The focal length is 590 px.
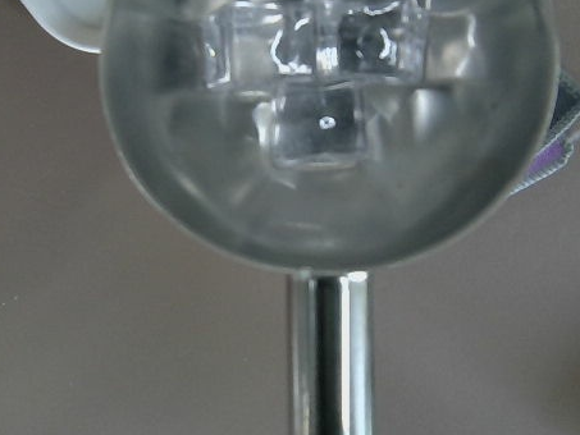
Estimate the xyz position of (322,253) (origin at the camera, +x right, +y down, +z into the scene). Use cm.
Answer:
(0.7, 0.8, 12.9)

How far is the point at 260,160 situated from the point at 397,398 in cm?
24.7

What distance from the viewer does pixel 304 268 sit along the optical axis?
12.0cm

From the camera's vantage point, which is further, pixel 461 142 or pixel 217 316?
pixel 217 316

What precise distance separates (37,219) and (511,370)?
27.3 cm

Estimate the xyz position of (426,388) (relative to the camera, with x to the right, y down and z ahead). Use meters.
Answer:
(0.078, 0.098, 0.344)

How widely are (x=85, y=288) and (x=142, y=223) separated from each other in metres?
0.05

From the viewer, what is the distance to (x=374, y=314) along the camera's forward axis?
12.93 inches

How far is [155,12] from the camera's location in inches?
5.71

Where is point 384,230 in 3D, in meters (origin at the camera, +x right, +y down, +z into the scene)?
(0.022, 0.003, 0.139)

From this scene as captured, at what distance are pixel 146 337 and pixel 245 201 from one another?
0.702ft

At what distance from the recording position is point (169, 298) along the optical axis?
0.32 metres

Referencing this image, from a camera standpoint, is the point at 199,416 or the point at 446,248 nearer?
the point at 446,248

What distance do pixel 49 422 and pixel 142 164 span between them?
26.6cm

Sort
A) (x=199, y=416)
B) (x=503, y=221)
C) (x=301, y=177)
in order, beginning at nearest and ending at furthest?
(x=301, y=177)
(x=503, y=221)
(x=199, y=416)

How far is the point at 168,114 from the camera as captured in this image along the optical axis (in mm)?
145

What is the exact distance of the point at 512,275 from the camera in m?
0.32

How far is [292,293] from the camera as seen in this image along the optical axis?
0.12m

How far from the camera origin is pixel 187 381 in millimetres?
340

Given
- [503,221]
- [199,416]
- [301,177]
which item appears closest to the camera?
[301,177]

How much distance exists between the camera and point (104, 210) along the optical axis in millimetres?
305

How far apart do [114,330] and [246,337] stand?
0.07 m

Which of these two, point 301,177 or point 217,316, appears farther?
point 217,316
